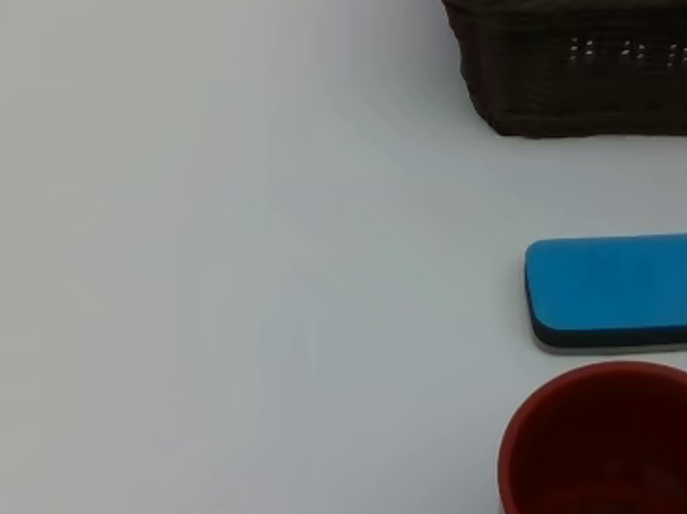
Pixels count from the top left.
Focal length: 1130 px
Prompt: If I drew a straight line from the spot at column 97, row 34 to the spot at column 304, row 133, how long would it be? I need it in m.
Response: Roughly 0.140 metres in a straight line.

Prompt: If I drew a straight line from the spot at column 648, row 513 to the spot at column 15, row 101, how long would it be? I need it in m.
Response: Roughly 0.377 metres in a straight line.

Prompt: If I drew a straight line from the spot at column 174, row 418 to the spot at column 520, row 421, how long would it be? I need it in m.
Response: Roughly 0.163 metres in a straight line.

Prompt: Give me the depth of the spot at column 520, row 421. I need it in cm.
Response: Roughly 34.8 centimetres.

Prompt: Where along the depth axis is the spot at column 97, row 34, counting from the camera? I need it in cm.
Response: 62.7 centimetres, roughly.

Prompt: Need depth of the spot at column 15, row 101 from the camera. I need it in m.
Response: Looks like 0.591 metres.

